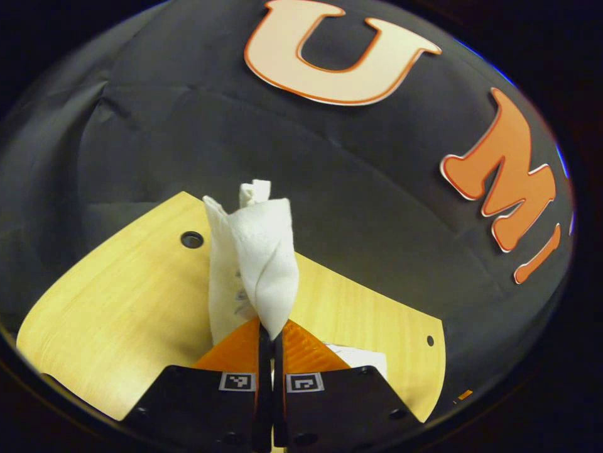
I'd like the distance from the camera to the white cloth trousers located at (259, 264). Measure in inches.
Estimated at 4.2 in.
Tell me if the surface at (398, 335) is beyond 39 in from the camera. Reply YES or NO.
NO
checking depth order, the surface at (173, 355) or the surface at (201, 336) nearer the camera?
The surface at (173, 355) is closest.
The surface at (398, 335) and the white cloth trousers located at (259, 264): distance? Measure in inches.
Approximately 24.5 in.
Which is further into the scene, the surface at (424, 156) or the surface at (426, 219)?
The surface at (426, 219) sits farther back.
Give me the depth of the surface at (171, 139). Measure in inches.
Approximately 14.9 in.
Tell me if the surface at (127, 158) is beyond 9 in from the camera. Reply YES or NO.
YES
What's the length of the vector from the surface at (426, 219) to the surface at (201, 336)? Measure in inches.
approx 20.2 in
